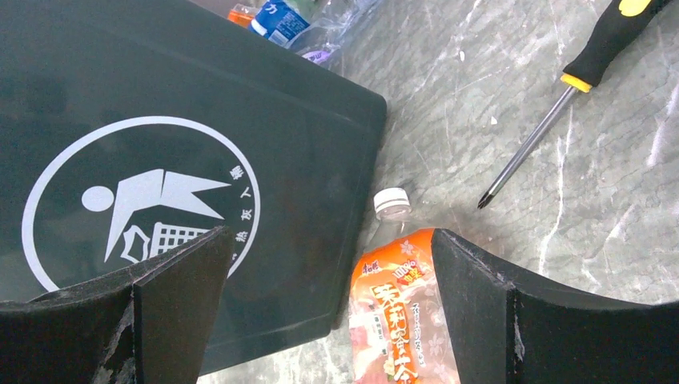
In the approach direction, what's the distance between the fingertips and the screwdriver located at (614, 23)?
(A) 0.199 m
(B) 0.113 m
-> B
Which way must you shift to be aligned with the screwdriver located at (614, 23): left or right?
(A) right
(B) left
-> A
